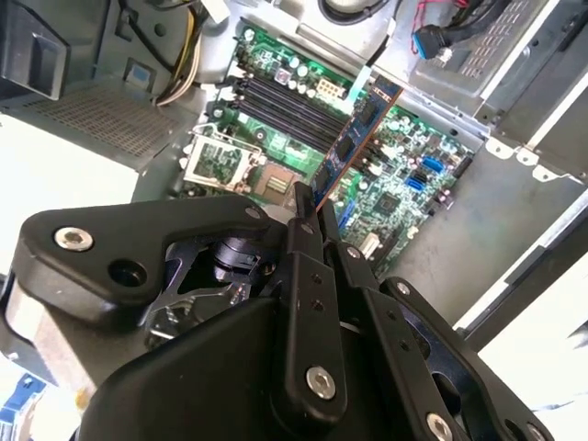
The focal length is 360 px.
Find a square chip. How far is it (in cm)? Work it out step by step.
Pixel: (387, 204)
Edges: (380, 213), (393, 195)
Span in the image = sqrt((393 - 380)^2 + (213 - 195)^2) = 22 px
True span ≈ 2.3 cm
Distance from the camera = focal length * true span / span in the image = 360 * 2.3 / 22 = 37.6 cm
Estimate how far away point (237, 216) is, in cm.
11.1
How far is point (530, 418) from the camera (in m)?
0.083
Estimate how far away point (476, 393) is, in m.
0.087
